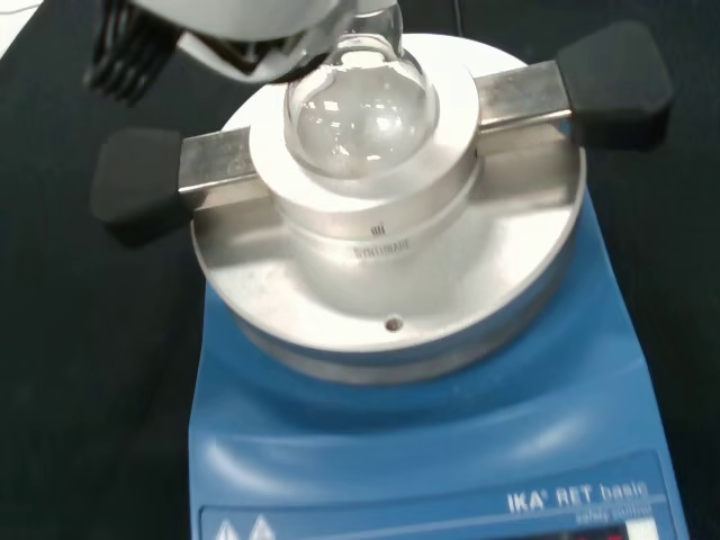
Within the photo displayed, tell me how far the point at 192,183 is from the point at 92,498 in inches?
6.37

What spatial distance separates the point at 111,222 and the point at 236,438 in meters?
0.088

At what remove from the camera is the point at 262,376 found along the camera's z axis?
25.3cm

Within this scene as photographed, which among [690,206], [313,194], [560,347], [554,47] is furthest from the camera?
[554,47]

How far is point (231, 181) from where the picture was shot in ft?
0.771

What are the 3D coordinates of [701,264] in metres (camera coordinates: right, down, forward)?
(0.150, -0.003, 0.307)

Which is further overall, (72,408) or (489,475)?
(72,408)

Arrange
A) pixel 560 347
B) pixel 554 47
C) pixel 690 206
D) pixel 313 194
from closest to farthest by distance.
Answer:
pixel 313 194, pixel 560 347, pixel 690 206, pixel 554 47

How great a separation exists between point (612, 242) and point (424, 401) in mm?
139

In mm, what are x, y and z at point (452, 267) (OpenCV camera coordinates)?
(29, -1, 224)

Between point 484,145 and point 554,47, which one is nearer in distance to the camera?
point 484,145

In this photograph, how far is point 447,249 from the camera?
0.225 m

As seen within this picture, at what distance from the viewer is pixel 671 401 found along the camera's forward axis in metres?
0.281

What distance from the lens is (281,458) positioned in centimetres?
24.0

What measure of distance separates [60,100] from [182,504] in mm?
286

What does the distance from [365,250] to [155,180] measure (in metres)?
0.081

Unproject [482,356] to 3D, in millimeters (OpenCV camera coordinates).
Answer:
(41, 29, 235)

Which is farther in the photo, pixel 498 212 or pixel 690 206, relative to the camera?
pixel 690 206

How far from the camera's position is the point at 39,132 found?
43.9 cm

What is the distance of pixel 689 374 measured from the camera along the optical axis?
0.285 metres

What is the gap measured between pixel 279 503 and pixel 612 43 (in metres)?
0.189

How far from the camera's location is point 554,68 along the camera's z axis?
229 mm

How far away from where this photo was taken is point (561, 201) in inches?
9.01
